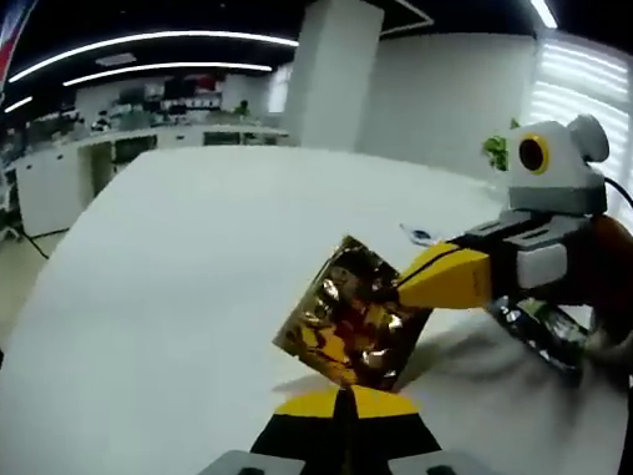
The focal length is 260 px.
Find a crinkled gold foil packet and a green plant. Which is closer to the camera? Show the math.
Crinkled gold foil packet: at (355, 338), depth ≈ 12.5 cm
Green plant: at (494, 147), depth ≈ 96.0 cm
Comparison: 12.5 < 96.0
Answer: crinkled gold foil packet
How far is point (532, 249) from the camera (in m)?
0.111
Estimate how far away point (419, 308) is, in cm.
13.7
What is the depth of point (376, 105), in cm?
326.3
